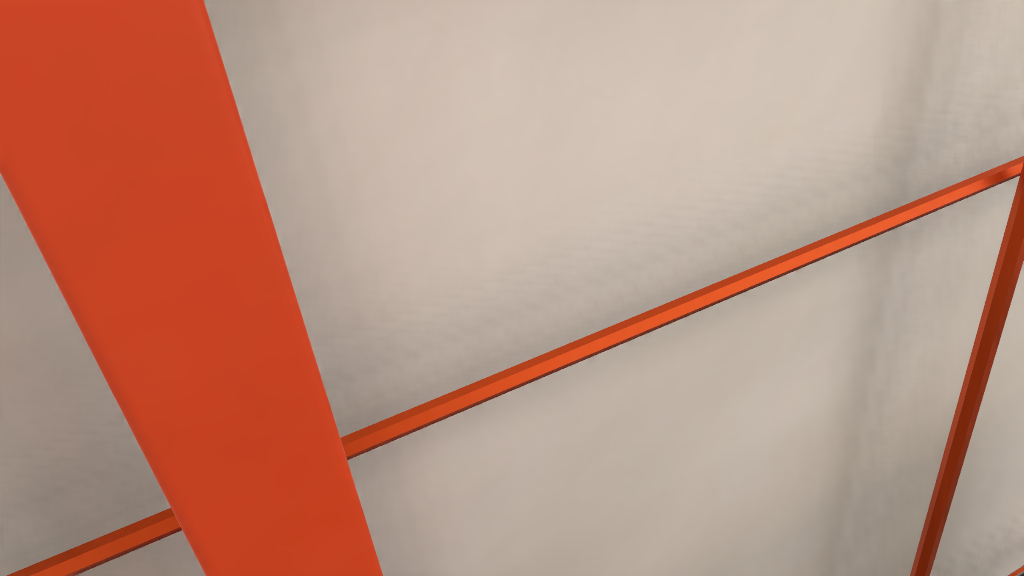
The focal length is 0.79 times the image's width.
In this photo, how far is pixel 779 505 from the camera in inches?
14.26

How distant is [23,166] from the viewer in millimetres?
102

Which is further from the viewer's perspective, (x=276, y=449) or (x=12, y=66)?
(x=276, y=449)

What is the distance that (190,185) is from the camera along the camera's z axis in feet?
0.368

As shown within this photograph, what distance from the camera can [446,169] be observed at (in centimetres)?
20.4

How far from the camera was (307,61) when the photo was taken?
0.176 m

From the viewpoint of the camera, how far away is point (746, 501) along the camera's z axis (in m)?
0.347

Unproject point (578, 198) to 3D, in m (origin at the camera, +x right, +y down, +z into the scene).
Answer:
(0.019, -0.025, 0.228)

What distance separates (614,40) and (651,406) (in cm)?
13.3

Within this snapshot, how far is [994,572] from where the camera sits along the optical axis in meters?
0.534

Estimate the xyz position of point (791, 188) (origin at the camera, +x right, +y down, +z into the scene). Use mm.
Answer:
(91, -32, 267)

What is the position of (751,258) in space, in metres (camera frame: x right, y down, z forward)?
(0.080, -0.010, 0.274)

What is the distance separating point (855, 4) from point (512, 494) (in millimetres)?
187

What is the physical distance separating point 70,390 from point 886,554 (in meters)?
0.414

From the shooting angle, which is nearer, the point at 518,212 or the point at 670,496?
the point at 518,212

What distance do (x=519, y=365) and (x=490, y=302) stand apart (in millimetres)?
21

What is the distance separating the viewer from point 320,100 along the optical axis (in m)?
0.182

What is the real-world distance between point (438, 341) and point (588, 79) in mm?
82

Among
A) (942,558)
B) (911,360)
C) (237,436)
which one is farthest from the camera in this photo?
(942,558)

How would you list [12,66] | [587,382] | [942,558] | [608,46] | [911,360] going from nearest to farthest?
[12,66]
[608,46]
[587,382]
[911,360]
[942,558]

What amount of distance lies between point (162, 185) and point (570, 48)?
0.399 ft

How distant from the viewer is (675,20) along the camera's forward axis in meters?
0.215
